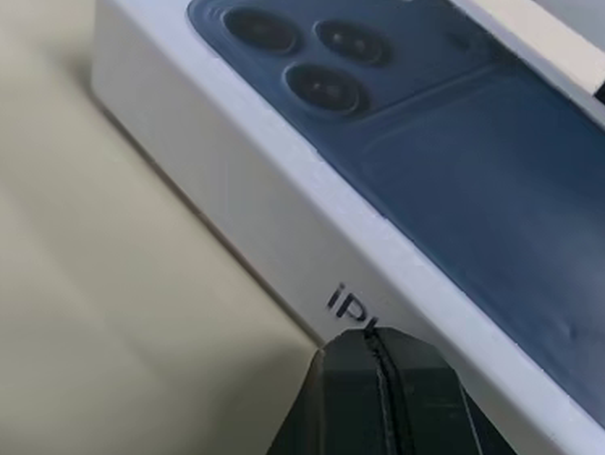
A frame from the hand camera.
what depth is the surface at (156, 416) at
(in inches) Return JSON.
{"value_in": 3.7}

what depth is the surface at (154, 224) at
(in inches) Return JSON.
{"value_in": 4.9}

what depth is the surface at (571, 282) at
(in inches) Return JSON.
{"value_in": 4.2}

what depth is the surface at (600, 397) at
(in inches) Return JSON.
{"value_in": 3.6}

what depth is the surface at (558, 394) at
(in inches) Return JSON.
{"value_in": 3.4}

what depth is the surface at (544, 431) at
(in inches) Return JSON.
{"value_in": 3.3}

